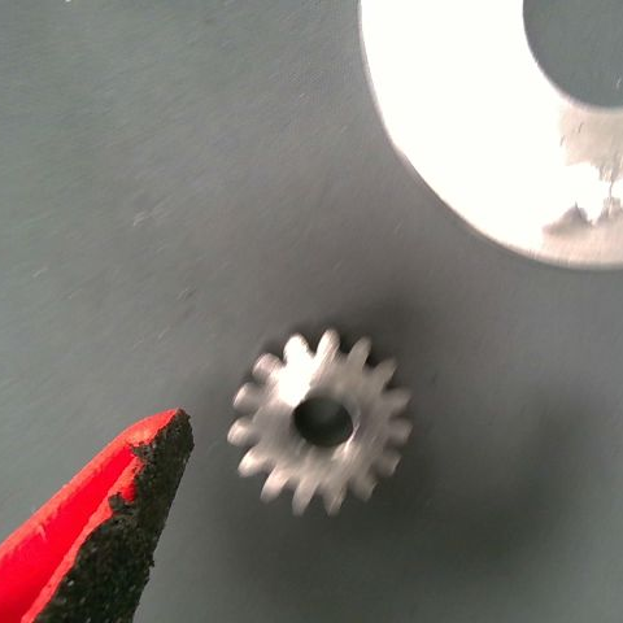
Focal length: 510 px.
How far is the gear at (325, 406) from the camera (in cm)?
11.8
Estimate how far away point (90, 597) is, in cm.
6.4
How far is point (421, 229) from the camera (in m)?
0.141
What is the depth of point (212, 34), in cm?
12.8
